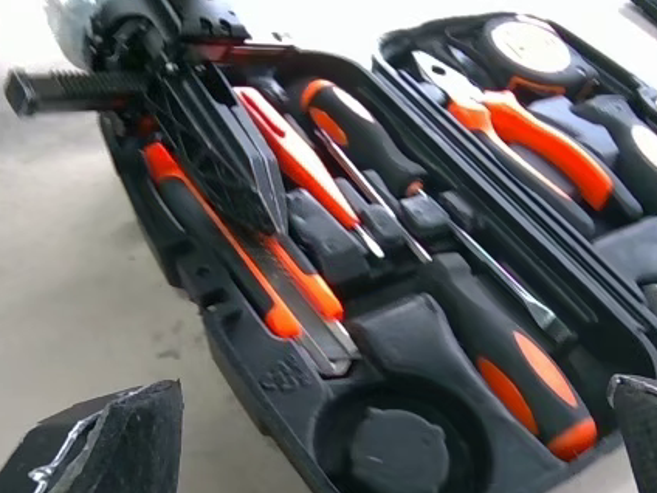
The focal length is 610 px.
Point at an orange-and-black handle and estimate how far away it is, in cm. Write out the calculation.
Location: (516, 369)
Edge pixels: (424, 265), (587, 448)
Size in pixels = sqrt((587 - 424)^2 + (448 - 265)^2) = 245 px
Physical size: about 9.2 cm
Depth = focal length * physical size / size in pixels = 610 * 9.2 / 245 = 22.9 cm
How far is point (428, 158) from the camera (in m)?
0.29
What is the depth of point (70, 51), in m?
0.25
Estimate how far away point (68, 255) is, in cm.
25.8
